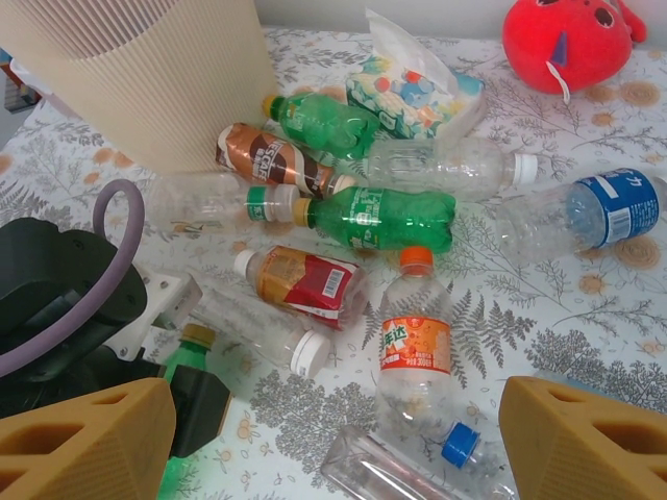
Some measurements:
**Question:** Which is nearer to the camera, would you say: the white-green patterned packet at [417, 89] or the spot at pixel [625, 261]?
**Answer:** spot at pixel [625, 261]

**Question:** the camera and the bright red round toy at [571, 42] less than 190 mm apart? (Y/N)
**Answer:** N.

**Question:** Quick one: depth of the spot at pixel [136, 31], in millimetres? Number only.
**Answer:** 339

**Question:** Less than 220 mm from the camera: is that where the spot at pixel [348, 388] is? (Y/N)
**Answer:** N.

